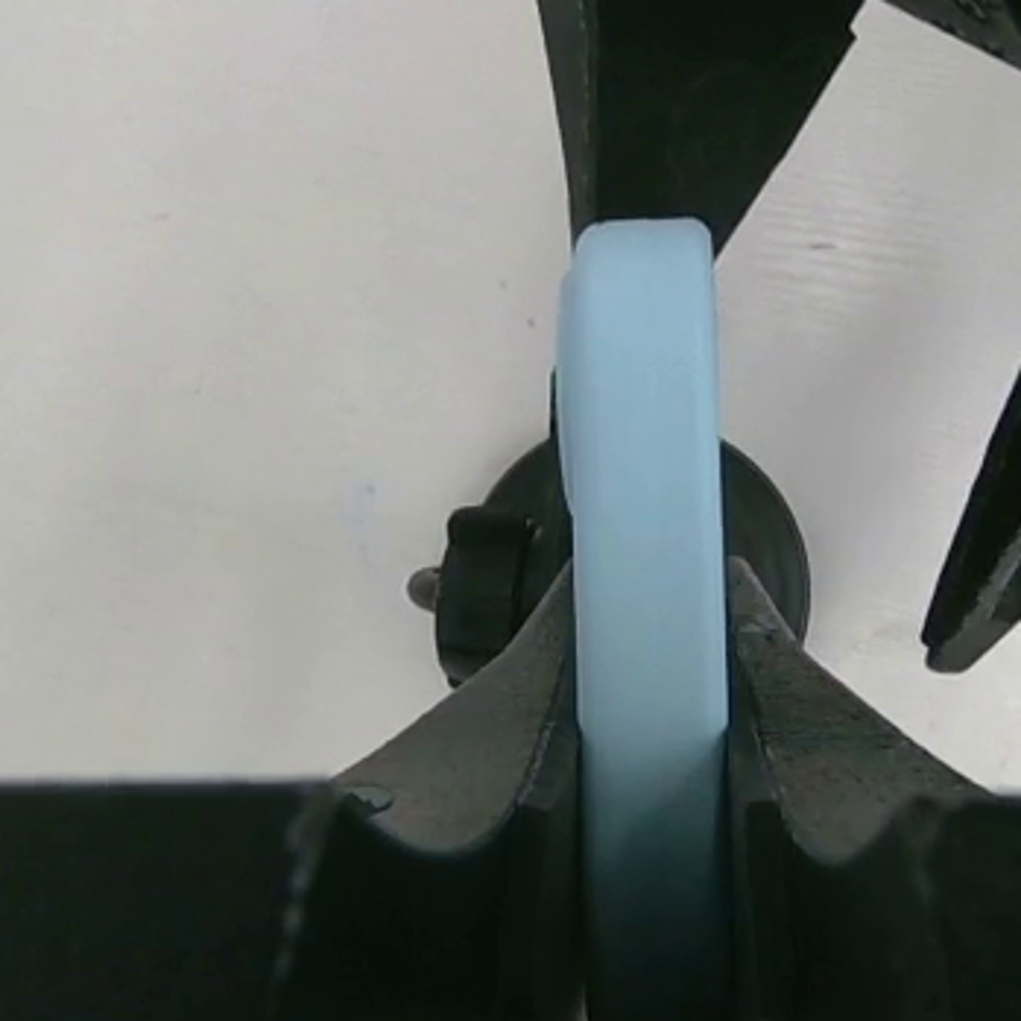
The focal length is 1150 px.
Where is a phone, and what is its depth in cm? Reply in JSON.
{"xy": [645, 492], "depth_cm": 9.0}
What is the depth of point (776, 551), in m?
0.356
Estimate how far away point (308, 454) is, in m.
0.379
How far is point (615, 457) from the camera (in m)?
0.091
